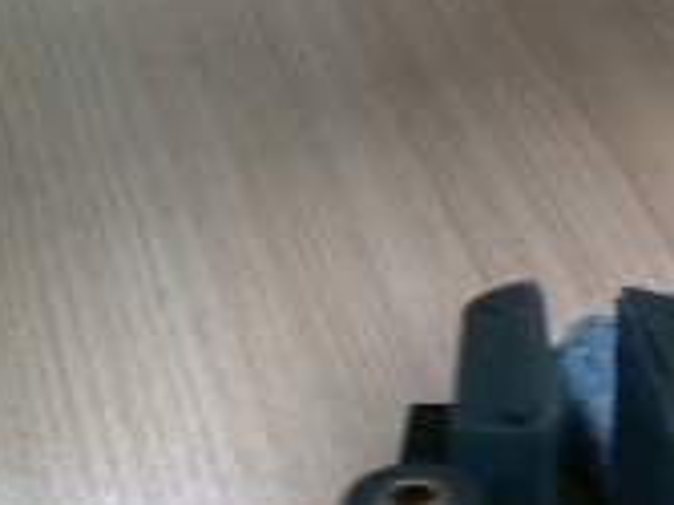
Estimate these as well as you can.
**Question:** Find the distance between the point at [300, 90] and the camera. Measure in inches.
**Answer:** 5.7 inches.

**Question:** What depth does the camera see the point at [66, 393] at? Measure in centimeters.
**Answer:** 11.8 centimeters or so.

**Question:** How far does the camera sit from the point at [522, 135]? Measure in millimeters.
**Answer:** Depth: 136 millimeters.

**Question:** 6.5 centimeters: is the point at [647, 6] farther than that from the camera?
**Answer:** yes

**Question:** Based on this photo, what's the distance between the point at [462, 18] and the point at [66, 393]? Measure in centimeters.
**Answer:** 8.7 centimeters

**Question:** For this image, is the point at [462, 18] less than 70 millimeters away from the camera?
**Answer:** no

